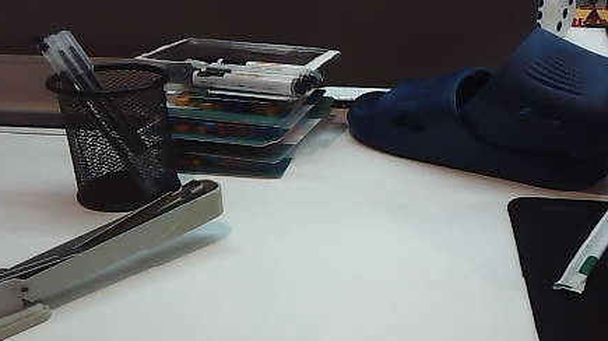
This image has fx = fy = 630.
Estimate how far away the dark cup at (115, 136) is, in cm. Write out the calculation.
Physical span ≈ 7.6 cm
Opposite edges: (71, 147), (167, 125)
Apparent span = sqrt((167 - 71)^2 + (147 - 125)^2) = 98 px
Depth = focal length * physical span / apparent span = 630 * 7.6 / 98 = 48.9 cm
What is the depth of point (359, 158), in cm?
62.1
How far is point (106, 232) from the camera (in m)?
0.42
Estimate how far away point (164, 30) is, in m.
0.75
